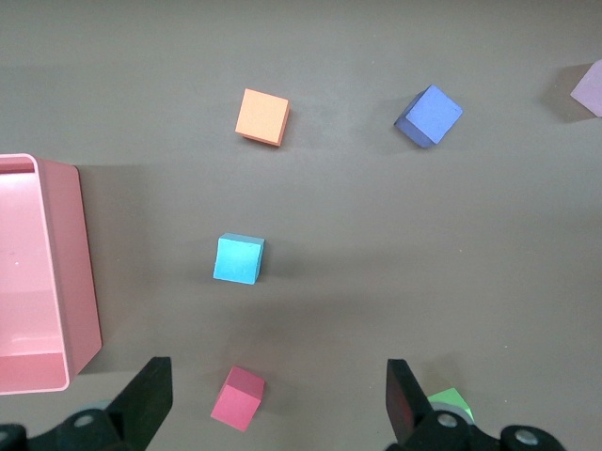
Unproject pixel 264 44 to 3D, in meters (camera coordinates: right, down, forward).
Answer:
(-0.058, -0.276, 0.540)

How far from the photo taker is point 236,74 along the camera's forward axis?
21.45 inches

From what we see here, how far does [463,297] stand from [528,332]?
0.429ft

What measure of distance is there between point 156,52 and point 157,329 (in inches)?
17.06

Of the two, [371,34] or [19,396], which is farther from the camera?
[19,396]

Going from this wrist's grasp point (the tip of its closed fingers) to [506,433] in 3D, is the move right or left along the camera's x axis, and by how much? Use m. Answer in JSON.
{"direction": "right", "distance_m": 0.065}

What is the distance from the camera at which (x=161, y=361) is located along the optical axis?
0.144 m

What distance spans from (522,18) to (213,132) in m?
0.497

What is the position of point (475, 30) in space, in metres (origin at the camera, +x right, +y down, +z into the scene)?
(0.258, -0.300, 0.544)

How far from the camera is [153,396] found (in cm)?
13.1

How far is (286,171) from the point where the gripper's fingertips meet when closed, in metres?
0.430

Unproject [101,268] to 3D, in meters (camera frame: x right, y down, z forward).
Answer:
(-0.325, 0.062, 0.581)

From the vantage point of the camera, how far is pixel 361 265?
58.8 centimetres

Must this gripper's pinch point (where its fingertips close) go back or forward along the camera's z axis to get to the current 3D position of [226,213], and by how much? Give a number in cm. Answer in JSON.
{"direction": "forward", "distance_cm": 40.9}

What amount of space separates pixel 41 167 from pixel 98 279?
198 millimetres

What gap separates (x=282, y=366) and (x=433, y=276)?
11.45 inches

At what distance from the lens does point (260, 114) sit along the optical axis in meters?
0.495

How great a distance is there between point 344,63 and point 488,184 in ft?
0.964

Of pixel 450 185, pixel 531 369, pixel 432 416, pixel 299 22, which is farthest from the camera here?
pixel 531 369

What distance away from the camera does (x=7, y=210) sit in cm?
56.0

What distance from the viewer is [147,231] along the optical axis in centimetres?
57.5

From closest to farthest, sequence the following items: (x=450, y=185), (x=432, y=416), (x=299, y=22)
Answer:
(x=432, y=416)
(x=299, y=22)
(x=450, y=185)

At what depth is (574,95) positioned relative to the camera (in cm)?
56.0

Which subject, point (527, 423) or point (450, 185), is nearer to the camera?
point (450, 185)

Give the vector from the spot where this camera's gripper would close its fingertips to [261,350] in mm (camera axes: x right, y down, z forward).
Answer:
(-61, 140, 441)

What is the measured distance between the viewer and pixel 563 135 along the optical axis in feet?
1.861

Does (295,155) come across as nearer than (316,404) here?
Yes
